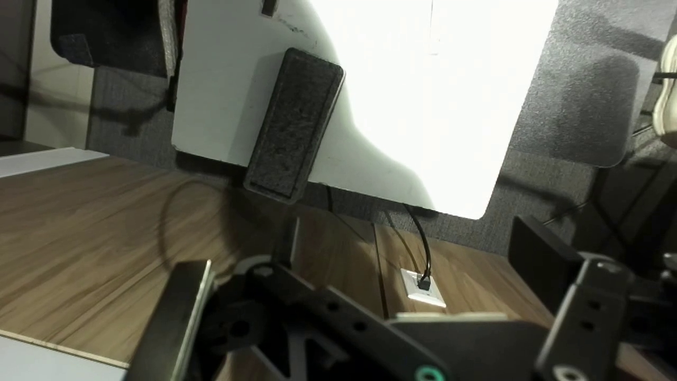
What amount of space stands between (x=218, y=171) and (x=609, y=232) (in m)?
1.346

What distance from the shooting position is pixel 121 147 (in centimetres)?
133.5

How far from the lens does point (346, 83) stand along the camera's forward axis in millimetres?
345

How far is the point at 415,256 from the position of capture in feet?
3.650

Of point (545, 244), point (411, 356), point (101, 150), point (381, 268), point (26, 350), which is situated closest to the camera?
point (411, 356)

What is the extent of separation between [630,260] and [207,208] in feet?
4.587

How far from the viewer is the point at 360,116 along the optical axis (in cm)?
35.0

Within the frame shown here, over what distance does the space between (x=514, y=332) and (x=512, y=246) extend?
7.5cm

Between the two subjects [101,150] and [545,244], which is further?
[101,150]

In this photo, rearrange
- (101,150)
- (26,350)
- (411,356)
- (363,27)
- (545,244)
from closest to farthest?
(411,356) < (545,244) < (363,27) < (26,350) < (101,150)

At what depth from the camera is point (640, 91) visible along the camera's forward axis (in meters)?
0.390

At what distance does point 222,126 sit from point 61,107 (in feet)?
4.125

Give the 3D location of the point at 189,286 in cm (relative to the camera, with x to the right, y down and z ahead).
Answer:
(-3.9, 2.5, 10.3)

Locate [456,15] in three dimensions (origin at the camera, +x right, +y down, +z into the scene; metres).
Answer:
(0.101, -0.150, 0.332)

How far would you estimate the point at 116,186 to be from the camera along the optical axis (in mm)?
1051

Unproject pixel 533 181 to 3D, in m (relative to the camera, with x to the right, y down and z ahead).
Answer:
(0.665, -0.032, 1.314)

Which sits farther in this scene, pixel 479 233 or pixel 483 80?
pixel 479 233

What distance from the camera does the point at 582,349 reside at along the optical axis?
76 mm

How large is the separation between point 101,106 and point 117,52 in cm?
107.2

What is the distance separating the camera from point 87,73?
1268 millimetres

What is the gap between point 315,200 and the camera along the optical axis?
131.8 centimetres

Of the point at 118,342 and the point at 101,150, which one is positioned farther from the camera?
the point at 101,150

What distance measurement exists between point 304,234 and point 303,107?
74.6cm
